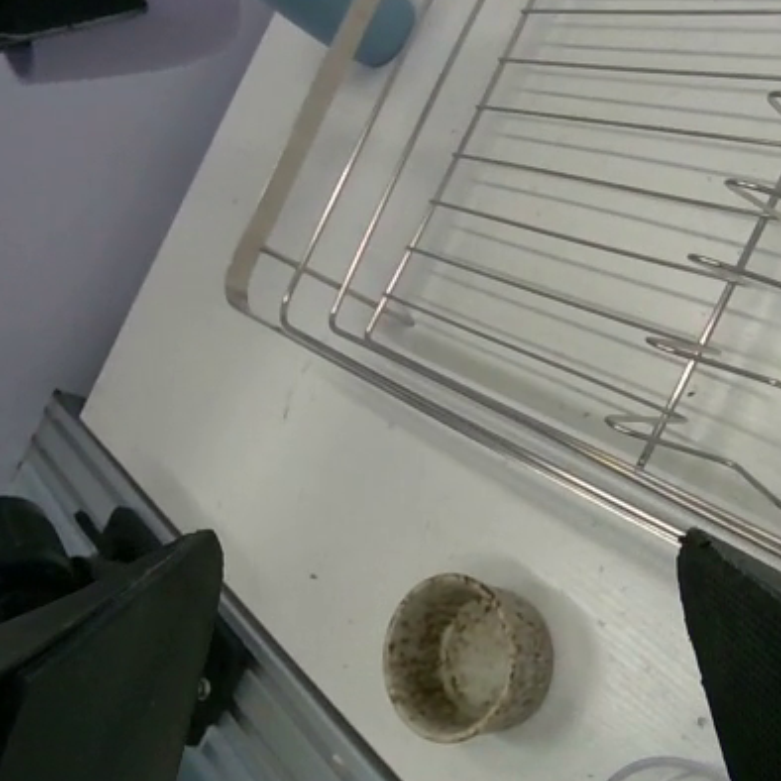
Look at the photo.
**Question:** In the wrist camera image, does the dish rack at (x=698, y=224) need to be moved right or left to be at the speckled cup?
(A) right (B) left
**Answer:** B

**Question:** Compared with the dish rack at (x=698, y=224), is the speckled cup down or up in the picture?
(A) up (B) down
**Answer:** B

